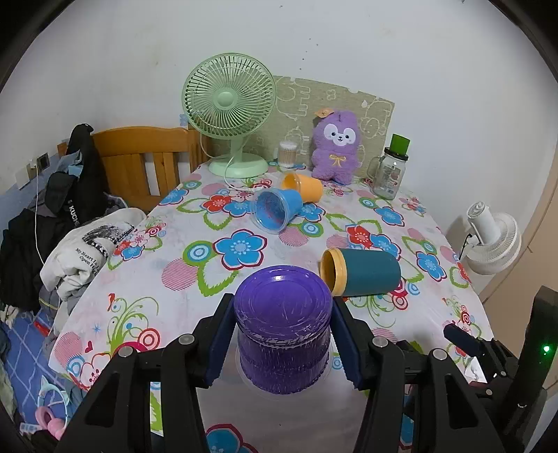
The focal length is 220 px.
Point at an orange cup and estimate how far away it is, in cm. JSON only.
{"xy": [310, 187], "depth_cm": 43.2}
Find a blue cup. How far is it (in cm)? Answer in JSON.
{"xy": [268, 205], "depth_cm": 39.7}
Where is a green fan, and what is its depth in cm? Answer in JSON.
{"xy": [229, 92], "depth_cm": 36.4}
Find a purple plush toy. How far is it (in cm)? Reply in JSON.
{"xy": [336, 134], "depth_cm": 52.9}
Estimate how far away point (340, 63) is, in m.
0.45
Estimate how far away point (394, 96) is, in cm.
48.3
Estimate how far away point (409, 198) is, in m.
0.61
